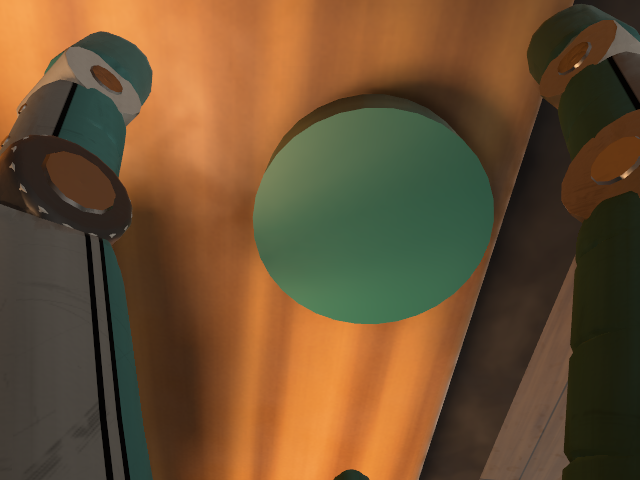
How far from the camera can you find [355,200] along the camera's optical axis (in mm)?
180

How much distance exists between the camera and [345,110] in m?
0.166

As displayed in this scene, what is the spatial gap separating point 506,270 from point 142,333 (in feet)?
0.738

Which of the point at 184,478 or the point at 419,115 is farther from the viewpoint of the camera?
the point at 184,478

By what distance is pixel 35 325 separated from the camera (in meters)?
0.046

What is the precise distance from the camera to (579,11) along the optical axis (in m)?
0.093

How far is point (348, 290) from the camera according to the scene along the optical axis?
20.1cm

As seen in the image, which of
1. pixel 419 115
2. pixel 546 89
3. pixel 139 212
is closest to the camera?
pixel 546 89

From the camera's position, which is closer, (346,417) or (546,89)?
(546,89)

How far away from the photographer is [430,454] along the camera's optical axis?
14.53 inches

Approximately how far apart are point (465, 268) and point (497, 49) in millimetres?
90

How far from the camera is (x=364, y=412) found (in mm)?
277

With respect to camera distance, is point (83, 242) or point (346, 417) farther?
point (346, 417)

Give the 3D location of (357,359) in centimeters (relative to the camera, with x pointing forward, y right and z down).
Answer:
(25.7, 2.2, 6.9)

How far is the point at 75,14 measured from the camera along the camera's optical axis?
177 mm

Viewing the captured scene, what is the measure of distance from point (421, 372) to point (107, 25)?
9.18 inches

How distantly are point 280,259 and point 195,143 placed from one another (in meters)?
0.065

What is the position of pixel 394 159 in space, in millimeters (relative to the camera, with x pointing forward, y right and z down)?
(172, 29, -31)

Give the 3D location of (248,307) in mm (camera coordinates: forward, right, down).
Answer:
(242, -39, 37)

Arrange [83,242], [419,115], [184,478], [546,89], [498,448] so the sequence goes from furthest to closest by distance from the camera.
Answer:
[498,448]
[184,478]
[419,115]
[546,89]
[83,242]

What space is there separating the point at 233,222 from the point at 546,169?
17.7 cm

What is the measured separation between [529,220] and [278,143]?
16.3 centimetres

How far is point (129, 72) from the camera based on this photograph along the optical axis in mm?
94
